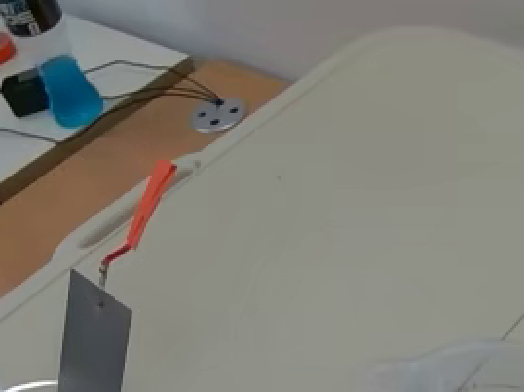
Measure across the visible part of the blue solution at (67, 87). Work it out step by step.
True span ≈ 9.1 cm
Edge pixels: (53, 57), (86, 124)
Apparent span = √((86 − 53)² + (124 − 57)²) = 75 px
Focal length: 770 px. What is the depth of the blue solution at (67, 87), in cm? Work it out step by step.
Depth = focal length × true span / apparent span = 770 × 9.1 / 75 = 93.4 cm
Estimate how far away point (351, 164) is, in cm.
50.1
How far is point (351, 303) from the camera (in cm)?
41.9
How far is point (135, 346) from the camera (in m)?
0.427
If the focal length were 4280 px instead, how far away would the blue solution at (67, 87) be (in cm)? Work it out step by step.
Depth = focal length × true span / apparent span = 4280 × 9.1 / 75 = 519.3 cm
